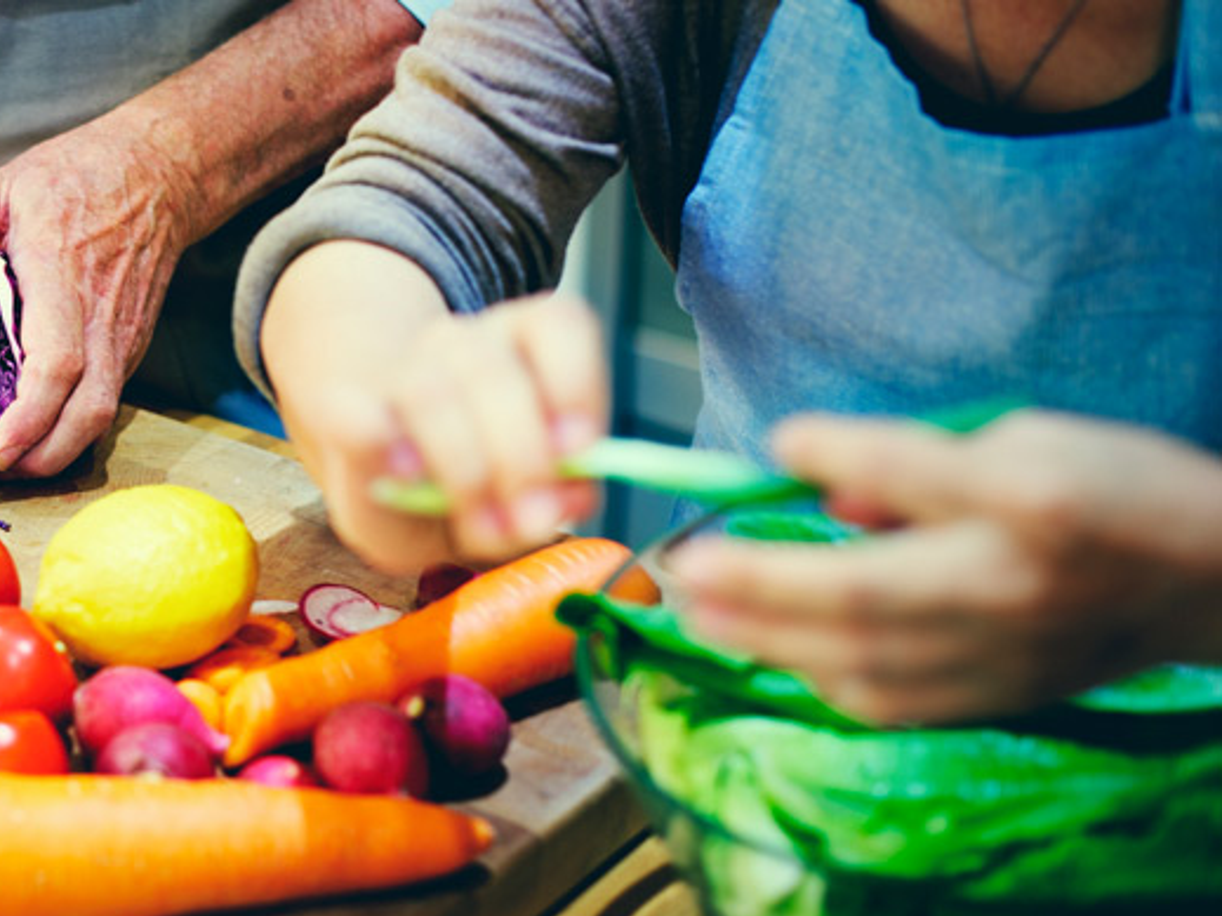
For my lab report, what is the width of the whole lemon?
[A] 12.0 cm
[B] 3.7 cm
[C] 21.5 cm
[D] 6.7 cm
-> [D] 6.7 cm
From where this photo was taken, how far away is the whole lemon?
[A] 85.7 cm
[B] 58.6 cm
[C] 125.3 cm
-> [A] 85.7 cm
the depth at the orange carrot at (x=130, y=851)?
[A] 115.4 cm
[B] 75.8 cm
[C] 267.7 cm
[D] 175.8 cm
-> [B] 75.8 cm
For the log: distance between the whole lemon at (x=147, y=578) and the orange carrot at (x=130, y=851)?
[A] 5.9 cm
[B] 8.8 cm
[C] 13.0 cm
-> [C] 13.0 cm
